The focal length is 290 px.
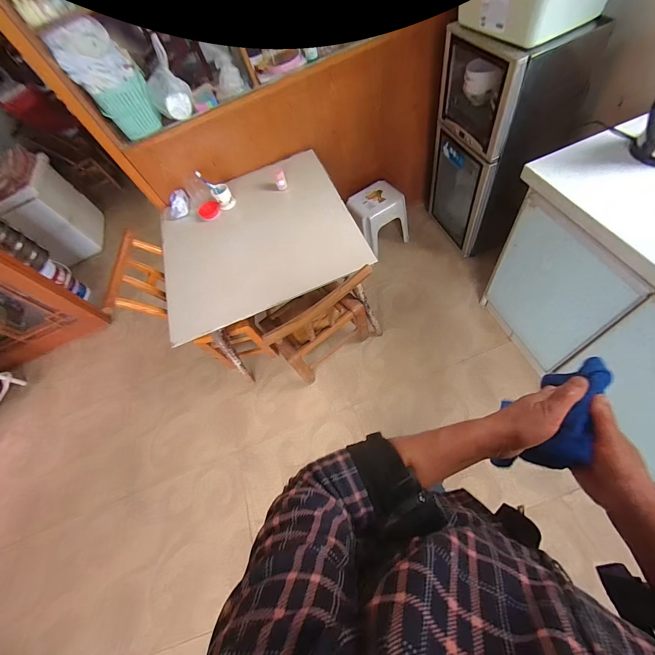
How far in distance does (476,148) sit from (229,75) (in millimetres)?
983

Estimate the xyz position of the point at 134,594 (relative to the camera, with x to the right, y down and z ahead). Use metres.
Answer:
(-0.784, 1.083, 1.196)

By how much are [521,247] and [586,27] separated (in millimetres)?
611

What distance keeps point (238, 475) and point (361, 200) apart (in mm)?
1471

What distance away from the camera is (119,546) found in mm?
1277

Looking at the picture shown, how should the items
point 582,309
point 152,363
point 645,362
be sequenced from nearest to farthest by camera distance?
point 645,362, point 582,309, point 152,363

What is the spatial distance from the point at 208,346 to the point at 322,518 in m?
1.243

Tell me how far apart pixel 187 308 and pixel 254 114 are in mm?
833

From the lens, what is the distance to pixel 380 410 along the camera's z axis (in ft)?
4.468

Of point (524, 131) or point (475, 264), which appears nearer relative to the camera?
point (524, 131)

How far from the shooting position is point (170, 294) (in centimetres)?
115.0

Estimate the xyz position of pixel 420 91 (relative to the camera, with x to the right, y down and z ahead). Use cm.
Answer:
(40.8, -103.7, 129.8)

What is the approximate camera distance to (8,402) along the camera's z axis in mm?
1721

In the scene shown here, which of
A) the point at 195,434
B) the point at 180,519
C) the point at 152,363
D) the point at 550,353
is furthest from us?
the point at 152,363

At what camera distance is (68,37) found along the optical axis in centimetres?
86.2

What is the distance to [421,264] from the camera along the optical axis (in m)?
1.636

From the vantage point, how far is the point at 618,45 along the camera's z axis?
3.031 ft

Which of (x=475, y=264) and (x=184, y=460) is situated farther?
(x=475, y=264)

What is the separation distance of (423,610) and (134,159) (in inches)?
60.42

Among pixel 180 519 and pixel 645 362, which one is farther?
pixel 180 519

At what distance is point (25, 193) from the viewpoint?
1.787 meters

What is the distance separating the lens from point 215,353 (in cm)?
142.7

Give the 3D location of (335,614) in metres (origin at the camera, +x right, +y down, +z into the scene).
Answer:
(0.005, 0.192, 0.197)
